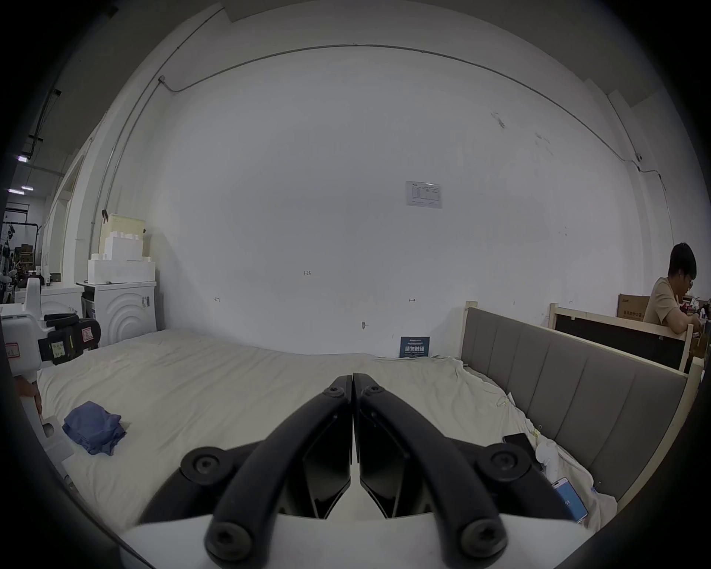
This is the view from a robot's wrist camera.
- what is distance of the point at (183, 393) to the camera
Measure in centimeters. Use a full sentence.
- The distance from the camera to the point at (183, 393) is 52.2 centimeters.
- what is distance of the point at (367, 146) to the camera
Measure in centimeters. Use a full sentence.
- The distance from the camera to the point at (367, 146) is 115.7 centimeters.
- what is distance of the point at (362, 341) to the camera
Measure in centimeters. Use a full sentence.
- The distance from the camera to the point at (362, 341) is 120.1 centimeters.
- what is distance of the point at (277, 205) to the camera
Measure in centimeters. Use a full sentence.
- The distance from the camera to the point at (277, 205) is 118.9 centimeters.
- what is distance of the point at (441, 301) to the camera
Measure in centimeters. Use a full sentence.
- The distance from the camera to the point at (441, 301) is 118.2 centimeters.
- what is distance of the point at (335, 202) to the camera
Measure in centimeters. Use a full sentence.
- The distance from the camera to the point at (335, 202) is 118.0 centimeters.
